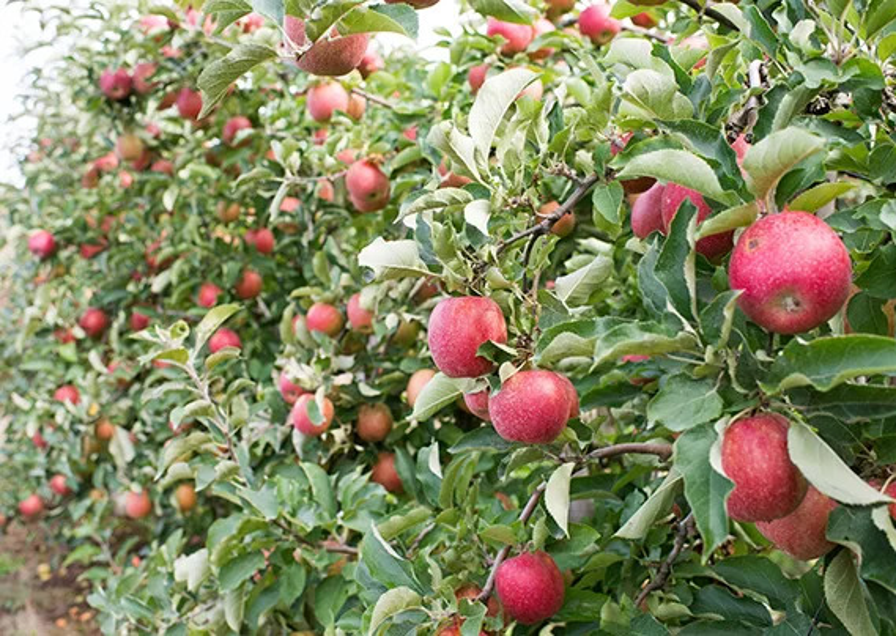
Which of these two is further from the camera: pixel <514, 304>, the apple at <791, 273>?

pixel <514, 304>

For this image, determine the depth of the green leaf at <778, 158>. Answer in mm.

about 764 millimetres

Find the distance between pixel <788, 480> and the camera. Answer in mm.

about 773 millimetres

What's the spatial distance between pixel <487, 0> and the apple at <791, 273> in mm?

about 341 millimetres

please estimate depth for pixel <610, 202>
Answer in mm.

about 1053 millimetres

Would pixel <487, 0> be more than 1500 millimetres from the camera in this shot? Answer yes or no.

no

